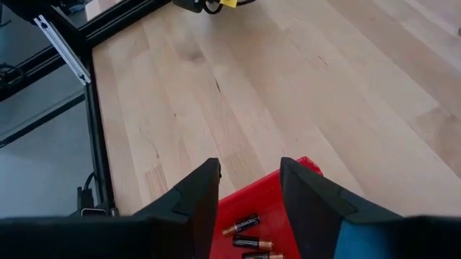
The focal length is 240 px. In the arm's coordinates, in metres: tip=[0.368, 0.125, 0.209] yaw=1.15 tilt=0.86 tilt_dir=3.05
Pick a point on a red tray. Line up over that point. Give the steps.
Red tray: pixel (256, 198)
Going straight down, the gripper lands at: (297, 212)
Offset right in the picture ~ -0.035 m
Offset up in the picture ~ 0.009 m
Picture right, in the arm's axes = (cos(yaw), sin(yaw)) = (cos(1.15), sin(1.15)) = (0.408, 0.913)
Picture up, in the arm's axes = (-sin(yaw), cos(yaw)) = (-0.913, 0.408)
Move = offset right * picture right + offset up * picture up = -0.035 * (0.408, 0.913) + 0.009 * (-0.913, 0.408) = (-0.022, -0.028) m
Target = tip + move = (0.368, 0.125) + (-0.022, -0.028) = (0.346, 0.097) m
Length of the move = sqrt((-0.022)**2 + (-0.028)**2) = 0.036 m
Lined up to begin with (within 0.02 m)? 0.036 >= 0.02, so no
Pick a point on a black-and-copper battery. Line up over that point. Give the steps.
Black-and-copper battery: pixel (250, 221)
Going straight down, the gripper lands at: (297, 212)
Offset right in the picture ~ -0.056 m
Offset up in the picture ~ -0.011 m
Picture right, in the arm's axes = (cos(yaw), sin(yaw)) = (cos(1.15), sin(1.15)) = (0.408, 0.913)
Picture up, in the arm's axes = (-sin(yaw), cos(yaw)) = (-0.913, 0.408)
Move = offset right * picture right + offset up * picture up = -0.056 * (0.408, 0.913) + (-0.011) * (-0.913, 0.408) = (-0.013, -0.056) m
Target = tip + move = (0.368, 0.125) + (-0.013, -0.056) = (0.355, 0.069) m
Length of the move = sqrt((-0.013)**2 + (-0.056)**2) = 0.057 m
Lined up to begin with (within 0.02 m)? 0.057 >= 0.02, so no
